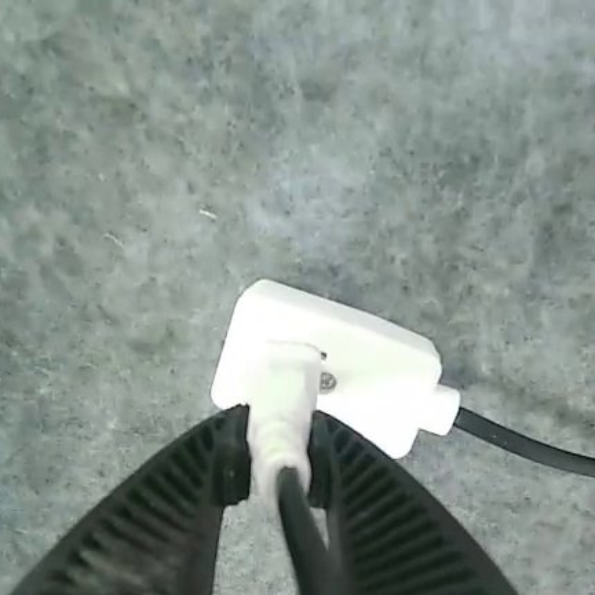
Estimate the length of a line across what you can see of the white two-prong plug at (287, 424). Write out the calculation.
True span ~ 1.2 cm
Endpoints: (250, 421), (309, 427)
Span in pixels = sqrt((309 - 250)**2 + (427 - 421)**2) = 59 px
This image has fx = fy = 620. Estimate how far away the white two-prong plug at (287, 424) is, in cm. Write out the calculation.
Depth = focal length * true span / span in pixels = 620 * 1.2 / 59 = 12.6 cm
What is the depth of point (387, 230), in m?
0.150
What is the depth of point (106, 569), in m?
0.085
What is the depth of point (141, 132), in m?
0.146
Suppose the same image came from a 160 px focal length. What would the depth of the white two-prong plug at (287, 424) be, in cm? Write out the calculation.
Depth = focal length * true span / span in pixels = 160 * 1.2 / 59 = 3.3 cm
